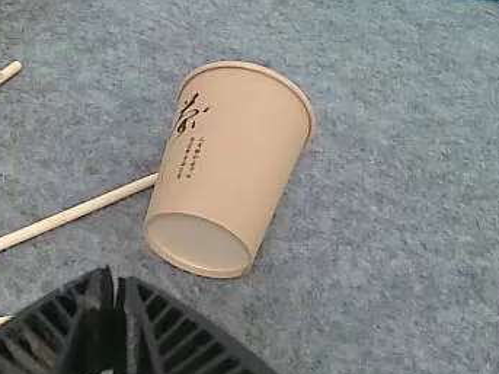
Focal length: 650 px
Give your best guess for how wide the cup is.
0.062 m
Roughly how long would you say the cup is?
0.108 m
